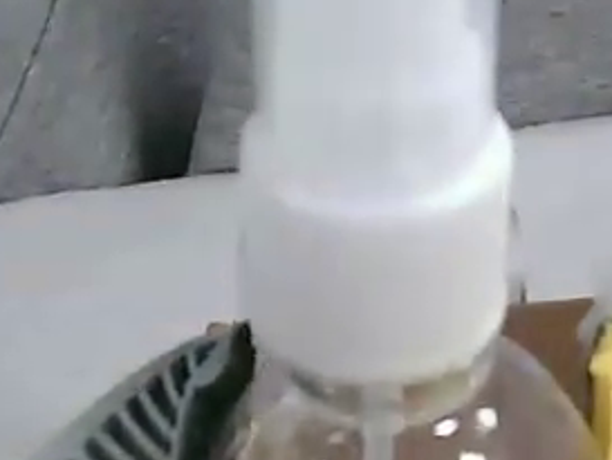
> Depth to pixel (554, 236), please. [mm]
About 338 mm from the camera.
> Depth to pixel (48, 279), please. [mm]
About 342 mm from the camera.
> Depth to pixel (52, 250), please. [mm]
About 357 mm from the camera.
